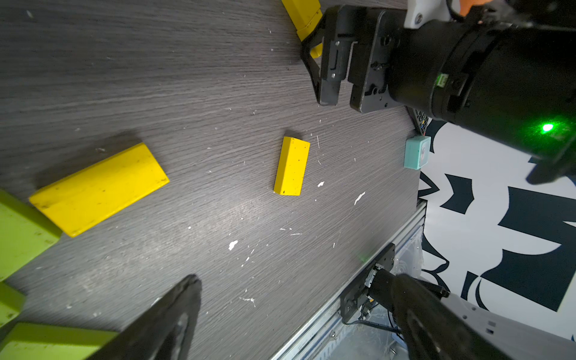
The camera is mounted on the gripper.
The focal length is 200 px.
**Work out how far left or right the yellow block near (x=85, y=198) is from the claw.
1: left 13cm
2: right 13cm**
1

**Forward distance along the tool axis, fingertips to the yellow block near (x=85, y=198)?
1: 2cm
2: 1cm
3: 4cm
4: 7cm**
3

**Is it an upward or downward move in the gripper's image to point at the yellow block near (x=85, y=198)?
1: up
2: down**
1

